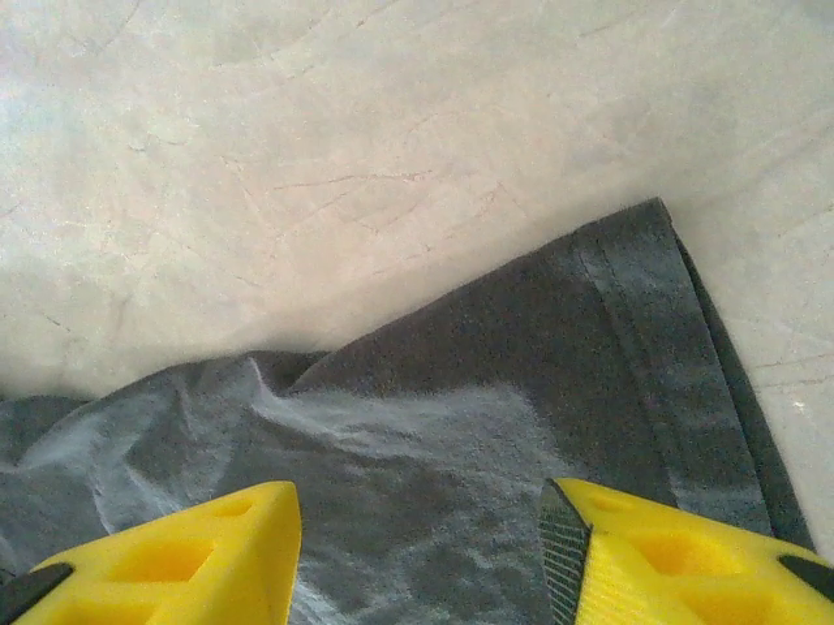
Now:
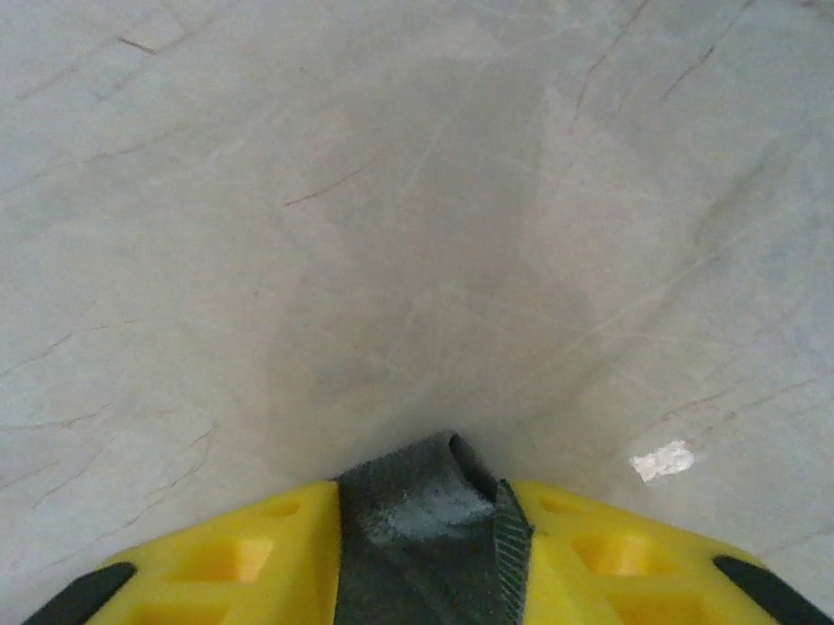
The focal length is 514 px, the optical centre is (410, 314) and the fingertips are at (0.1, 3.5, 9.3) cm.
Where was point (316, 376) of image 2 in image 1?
[572, 157]
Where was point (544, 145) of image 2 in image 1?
out of view
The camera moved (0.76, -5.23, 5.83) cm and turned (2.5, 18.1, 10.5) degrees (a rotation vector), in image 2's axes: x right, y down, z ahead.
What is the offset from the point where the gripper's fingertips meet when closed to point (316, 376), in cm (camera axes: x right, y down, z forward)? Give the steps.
Same point in image 1: (572, 157)
Lens distortion: small
With the camera's turn undone = (572, 157) rotated by (-2.5, -18.1, -10.5) degrees = (377, 176)
Shift in y = 176 - 376 = -200 px
Pixels from centre = 176 - 314 = -138 px
Depth = (focal length × move down - pixels from centre × move ahead) / shift = (514 × (-5.23) - (-138) × 5.83) / (-200) = (-2688.22 - (-804.54)) / (-200) = -1883.68 / (-200) = 9.4 cm
Right of the camera = (x - centre x) × depth / focal length = (316 - 410) × 9.4 / 514 = -1.7 cm
Down from the camera = (y - centre y) × depth / focal length = (376 - 314) × 9.4 / 514 = 1.1 cm
Offset = (right, down, depth) - fingertips = (-1.7, 1.1, 9.4) - (0.1, 3.5, 9.3) = (-1.8, -2.4, 0.1) cm
Between the fingers? no
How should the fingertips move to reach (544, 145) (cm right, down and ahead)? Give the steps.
Same point in image 1: out of view, so can't triangulate
Depth by eye ≈ 7.7 cm
Right of the camera = (x - centre x) × depth / focal length = (544 - 410) × 7.7 / 514 = 2.0 cm
Down from the camera = (y - centre y) × depth / focal length = (145 - 314) × 7.7 / 514 = -2.5 cm
Offset = (right, down, depth) - fingertips = (2.0, -2.5, 7.7) - (0.1, 3.5, 9.3) = (1.9, -6.0, -1.6) cm
Between the fingers? no
